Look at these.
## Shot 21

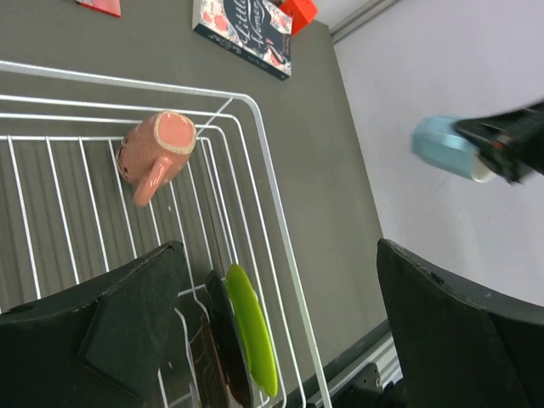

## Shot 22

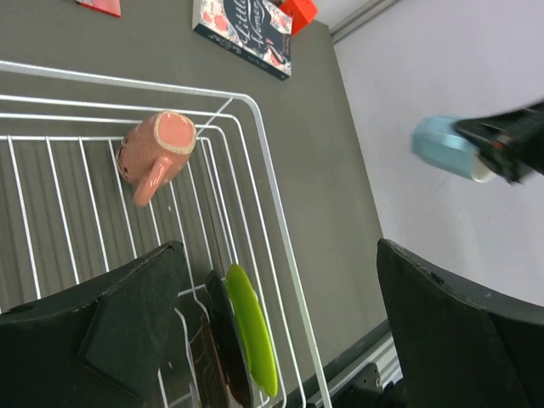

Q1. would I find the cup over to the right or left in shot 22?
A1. Left.

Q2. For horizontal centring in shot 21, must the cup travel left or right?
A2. Right.

